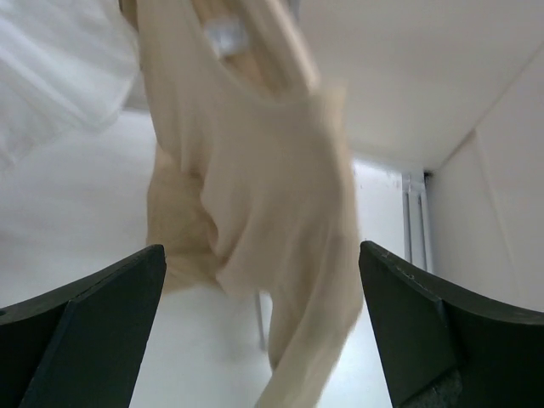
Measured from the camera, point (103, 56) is 34 cm away.
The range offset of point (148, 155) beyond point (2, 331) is 65 cm.
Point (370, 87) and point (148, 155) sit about 47 cm from each other.
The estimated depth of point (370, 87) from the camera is 64 cm.
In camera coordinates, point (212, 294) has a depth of 57 cm.
